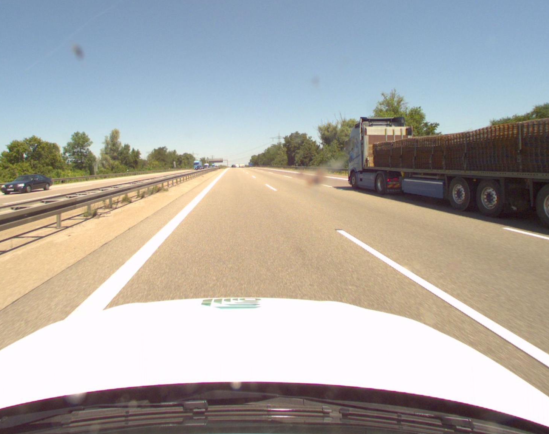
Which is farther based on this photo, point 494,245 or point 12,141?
point 12,141

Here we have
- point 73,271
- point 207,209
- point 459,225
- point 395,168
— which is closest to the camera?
point 73,271

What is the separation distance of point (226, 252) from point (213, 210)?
219 inches

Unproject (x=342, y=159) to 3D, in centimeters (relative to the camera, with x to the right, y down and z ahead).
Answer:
(972, -853, 5554)

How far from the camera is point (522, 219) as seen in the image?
974 centimetres

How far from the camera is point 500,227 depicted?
9182mm

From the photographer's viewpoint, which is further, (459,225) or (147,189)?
(147,189)

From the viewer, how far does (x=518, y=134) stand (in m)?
9.62

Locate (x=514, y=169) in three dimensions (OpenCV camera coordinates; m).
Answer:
(5.88, -1.24, 9.97)

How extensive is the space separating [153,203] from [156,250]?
8.09m

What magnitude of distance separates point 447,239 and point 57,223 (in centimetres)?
881

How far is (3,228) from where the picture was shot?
592 cm

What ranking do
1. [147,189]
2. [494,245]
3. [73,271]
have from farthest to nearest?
[147,189], [494,245], [73,271]

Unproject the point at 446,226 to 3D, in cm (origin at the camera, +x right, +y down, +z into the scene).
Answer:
(387, 15, 921)

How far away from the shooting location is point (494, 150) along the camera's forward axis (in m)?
10.5

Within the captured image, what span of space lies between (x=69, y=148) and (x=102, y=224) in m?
69.8

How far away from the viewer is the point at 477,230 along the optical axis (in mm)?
8784

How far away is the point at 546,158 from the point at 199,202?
34.2 feet

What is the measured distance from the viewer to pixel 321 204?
44.5ft

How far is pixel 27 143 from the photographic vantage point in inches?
1815

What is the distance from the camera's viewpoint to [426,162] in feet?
45.6

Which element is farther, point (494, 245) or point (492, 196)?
point (492, 196)

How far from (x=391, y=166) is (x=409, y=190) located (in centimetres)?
131
